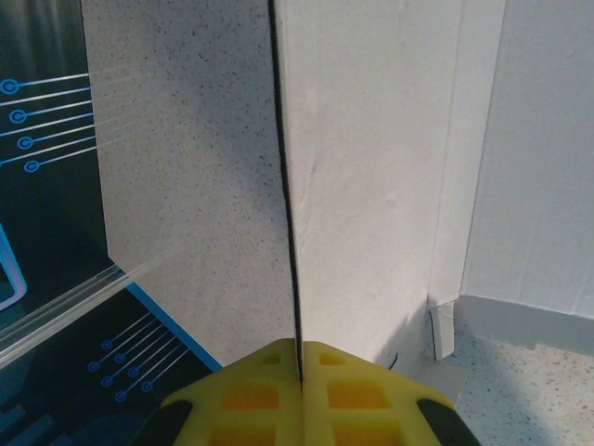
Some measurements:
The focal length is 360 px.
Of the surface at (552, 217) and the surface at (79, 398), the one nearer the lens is the surface at (552, 217).
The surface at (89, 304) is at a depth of 68.4cm.
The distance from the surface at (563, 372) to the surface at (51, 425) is 68.4cm.
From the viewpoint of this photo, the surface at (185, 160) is 40.9cm away.
